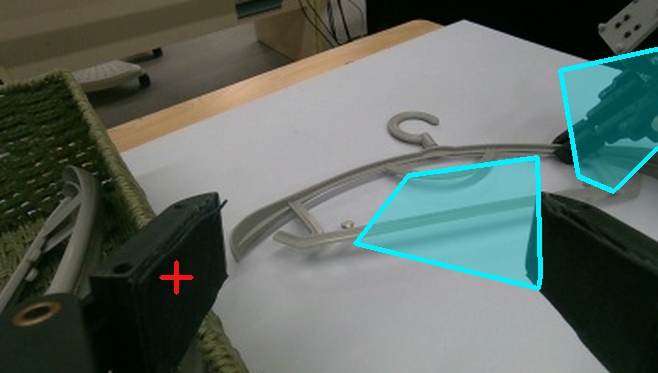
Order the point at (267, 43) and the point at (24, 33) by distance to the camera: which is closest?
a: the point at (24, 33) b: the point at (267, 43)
a
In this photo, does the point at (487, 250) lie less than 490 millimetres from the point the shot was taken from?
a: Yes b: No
a
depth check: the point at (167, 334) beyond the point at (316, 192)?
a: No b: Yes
a
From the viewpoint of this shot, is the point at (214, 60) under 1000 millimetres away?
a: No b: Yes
a
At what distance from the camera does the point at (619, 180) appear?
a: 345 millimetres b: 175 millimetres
a
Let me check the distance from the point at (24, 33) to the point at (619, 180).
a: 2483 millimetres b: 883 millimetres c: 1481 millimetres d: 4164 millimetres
c
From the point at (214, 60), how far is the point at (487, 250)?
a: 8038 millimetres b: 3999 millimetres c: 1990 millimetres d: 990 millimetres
c
